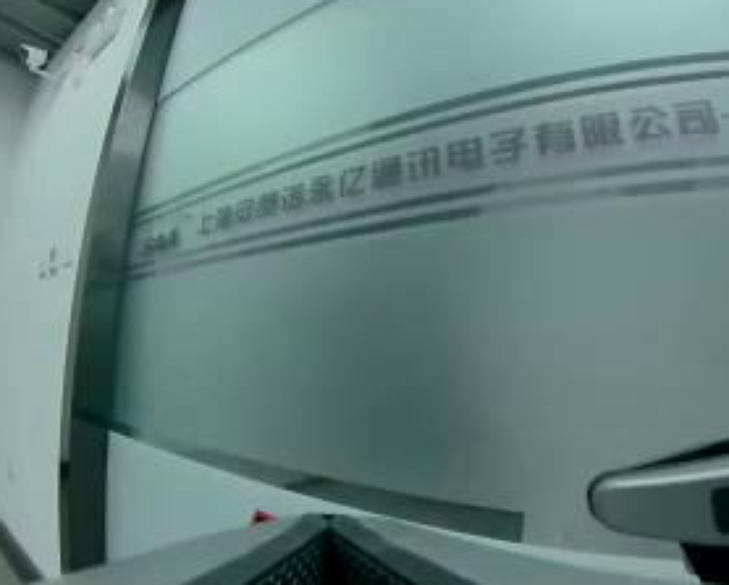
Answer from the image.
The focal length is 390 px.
(1) Tell me how far into the scene pixel (x=302, y=98) sits, measured from the camera.
Solution: 74.1 cm
(2) Quick one: depth of pixel (x=9, y=203)?
Solution: 163.7 cm
(3) What's the depth of pixel (x=342, y=177) in this frame?
Solution: 65.4 cm
